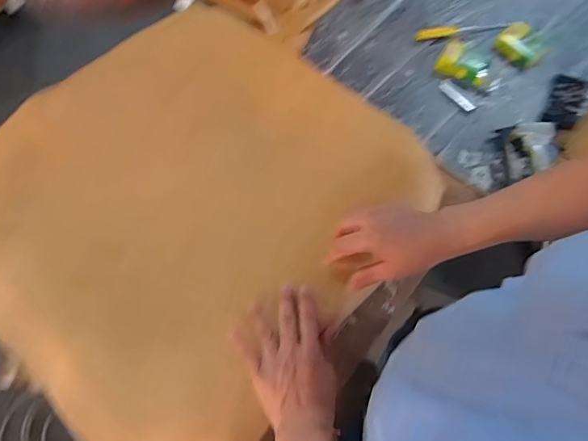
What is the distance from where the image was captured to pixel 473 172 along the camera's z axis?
1.099 metres

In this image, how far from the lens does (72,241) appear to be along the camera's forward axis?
1.941 ft

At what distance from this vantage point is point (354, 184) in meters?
0.658

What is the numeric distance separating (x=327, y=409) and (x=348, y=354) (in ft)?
0.395

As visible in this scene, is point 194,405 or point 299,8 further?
point 299,8

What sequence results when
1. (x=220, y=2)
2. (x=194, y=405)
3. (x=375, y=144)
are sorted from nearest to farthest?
(x=194, y=405), (x=375, y=144), (x=220, y=2)

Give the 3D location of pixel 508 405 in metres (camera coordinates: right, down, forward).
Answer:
(0.126, 0.109, 0.273)

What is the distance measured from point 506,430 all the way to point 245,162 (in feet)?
1.560

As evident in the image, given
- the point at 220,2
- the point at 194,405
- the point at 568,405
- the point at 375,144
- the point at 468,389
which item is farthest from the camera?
the point at 220,2

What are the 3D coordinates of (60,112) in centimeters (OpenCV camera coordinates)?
(-31.8, -14.7, 59.7)

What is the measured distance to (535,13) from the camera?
4.217ft

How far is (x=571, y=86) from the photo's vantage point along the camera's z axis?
1.197 m

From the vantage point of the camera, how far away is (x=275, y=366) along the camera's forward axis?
0.537 metres

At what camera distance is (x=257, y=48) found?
2.109 ft

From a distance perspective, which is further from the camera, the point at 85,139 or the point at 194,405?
the point at 85,139

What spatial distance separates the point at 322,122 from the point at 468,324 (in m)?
0.378

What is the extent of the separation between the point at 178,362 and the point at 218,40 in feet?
1.406

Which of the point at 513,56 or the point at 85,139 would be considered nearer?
the point at 85,139

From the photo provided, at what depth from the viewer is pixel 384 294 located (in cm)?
67.2

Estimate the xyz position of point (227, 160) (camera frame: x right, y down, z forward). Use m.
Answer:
(-0.096, -0.086, 0.641)

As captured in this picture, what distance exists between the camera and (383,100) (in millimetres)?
1152

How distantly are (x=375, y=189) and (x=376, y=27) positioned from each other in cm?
79.1

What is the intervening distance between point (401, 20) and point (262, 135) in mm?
841
